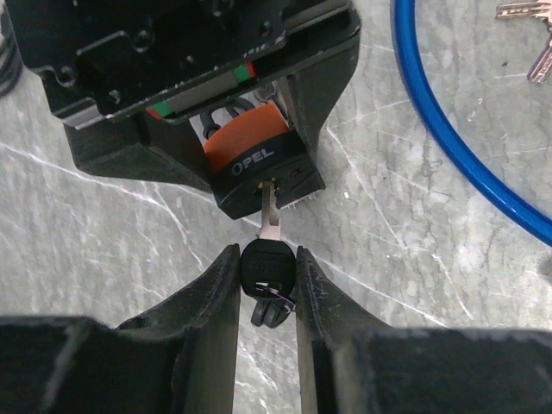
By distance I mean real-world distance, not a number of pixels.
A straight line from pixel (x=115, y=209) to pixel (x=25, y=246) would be 13.4 cm long.
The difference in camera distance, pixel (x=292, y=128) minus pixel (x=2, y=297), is -24.7 cm.
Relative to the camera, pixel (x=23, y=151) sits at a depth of 37.0 cm.
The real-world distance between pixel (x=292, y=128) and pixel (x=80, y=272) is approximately 29.1 cm.
